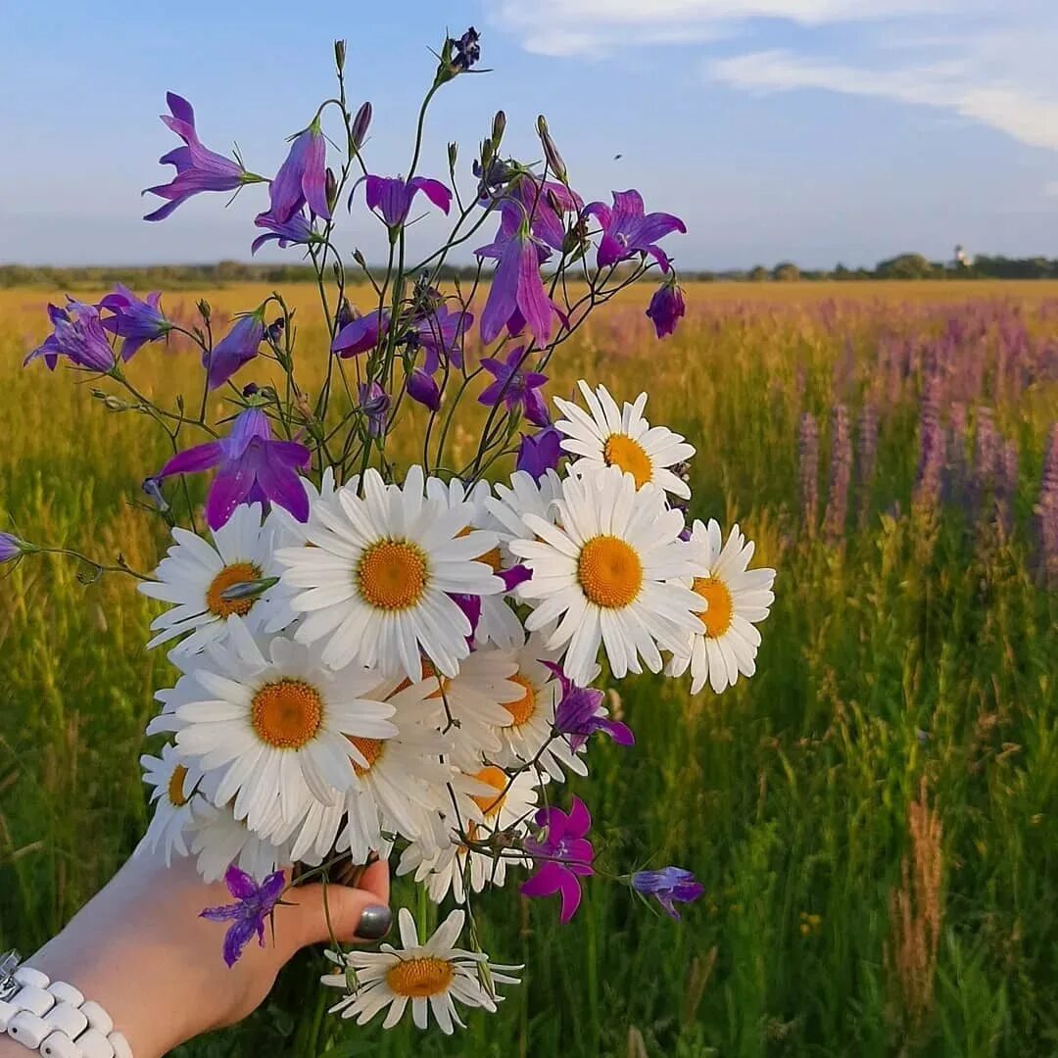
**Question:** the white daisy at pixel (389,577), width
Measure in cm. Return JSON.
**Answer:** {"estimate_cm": 5.9}

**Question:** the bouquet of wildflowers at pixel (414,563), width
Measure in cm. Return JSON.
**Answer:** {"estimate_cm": 23.2}

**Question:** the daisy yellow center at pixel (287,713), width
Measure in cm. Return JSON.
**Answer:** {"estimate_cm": 2.1}

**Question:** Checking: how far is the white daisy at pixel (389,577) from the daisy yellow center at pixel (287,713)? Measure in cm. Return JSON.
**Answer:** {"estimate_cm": 4.8}

